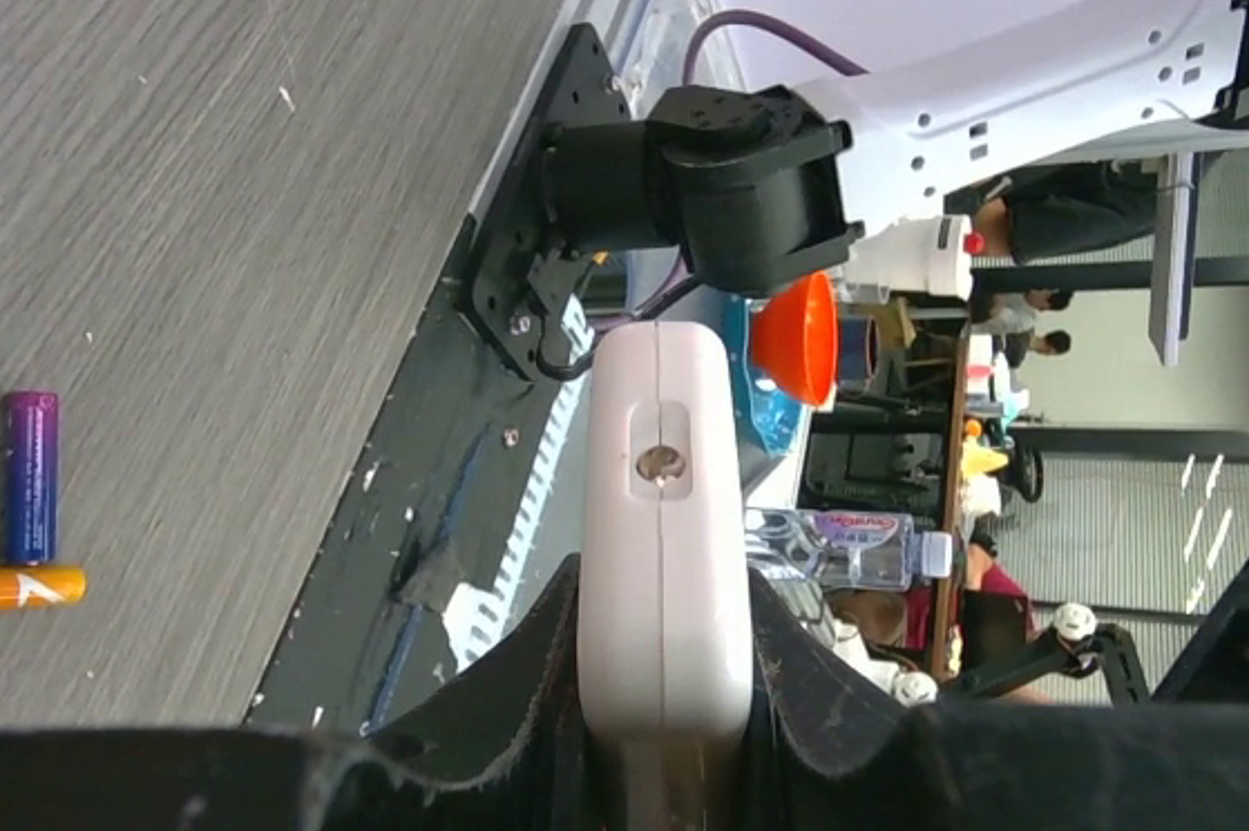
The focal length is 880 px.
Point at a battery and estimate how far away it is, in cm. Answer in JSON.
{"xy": [34, 414], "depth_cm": 21.6}
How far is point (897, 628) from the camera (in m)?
2.571
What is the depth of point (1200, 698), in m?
0.167
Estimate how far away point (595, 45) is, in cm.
48.0
